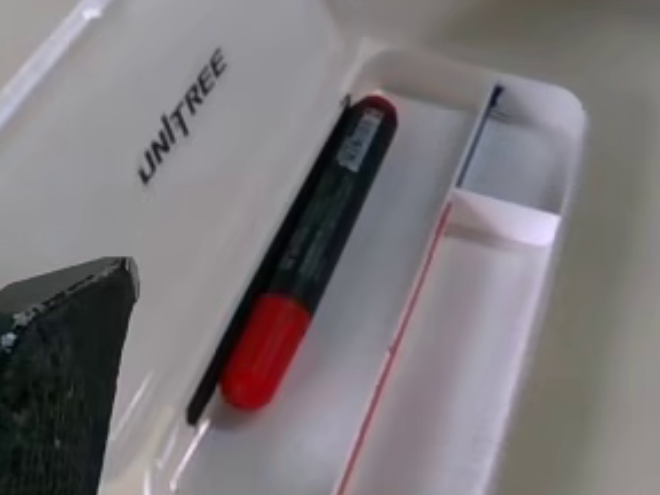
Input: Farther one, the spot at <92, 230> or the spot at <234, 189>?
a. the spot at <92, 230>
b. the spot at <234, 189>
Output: b
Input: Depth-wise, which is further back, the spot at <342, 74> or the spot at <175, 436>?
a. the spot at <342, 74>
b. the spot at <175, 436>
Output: a
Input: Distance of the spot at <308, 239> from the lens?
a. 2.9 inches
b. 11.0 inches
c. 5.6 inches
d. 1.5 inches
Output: b
